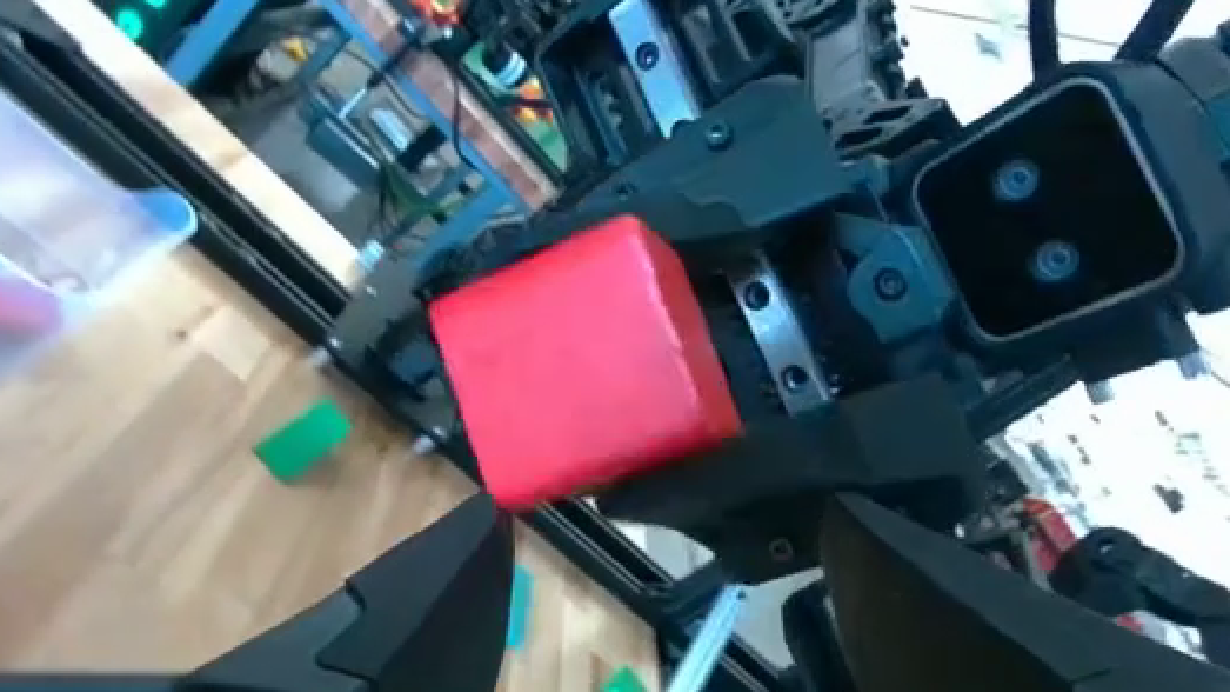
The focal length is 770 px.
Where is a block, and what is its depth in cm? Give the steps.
Location: (297, 448)
Endpoints: (268, 467), (344, 415)
Size in the image = √((344 - 268)² + (467 - 415)²) = 92 px
True size ≈ 6.1 cm
Depth = focal length · true size / size in the image = 770 · 6.1 / 92 = 51.1 cm
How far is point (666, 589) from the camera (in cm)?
76.3
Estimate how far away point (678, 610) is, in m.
0.76
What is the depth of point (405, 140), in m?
2.67
